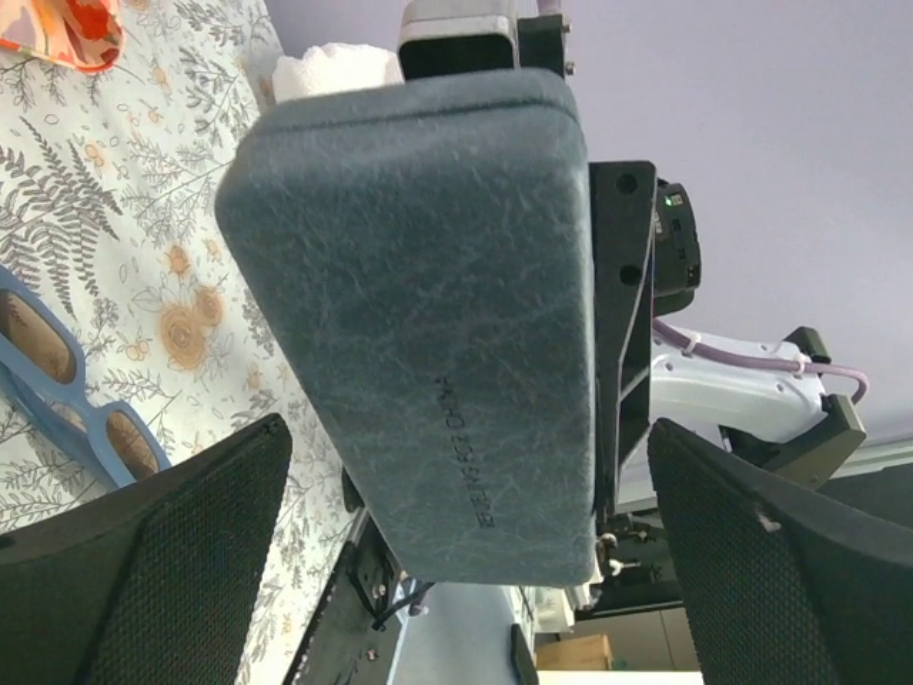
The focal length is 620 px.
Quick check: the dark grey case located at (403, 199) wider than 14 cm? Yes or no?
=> No.
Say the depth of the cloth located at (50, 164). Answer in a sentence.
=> Measured from the camera, the cloth located at (50, 164) is 33.6 cm away.
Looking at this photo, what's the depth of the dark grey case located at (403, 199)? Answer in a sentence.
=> In camera coordinates, the dark grey case located at (403, 199) has a depth of 9.8 cm.
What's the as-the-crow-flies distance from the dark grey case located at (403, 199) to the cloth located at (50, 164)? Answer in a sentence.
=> The 3D distance between the dark grey case located at (403, 199) and the cloth located at (50, 164) comes to 33.7 cm.
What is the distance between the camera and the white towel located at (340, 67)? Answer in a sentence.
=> In this image, the depth of the white towel located at (340, 67) is roughly 60.6 cm.
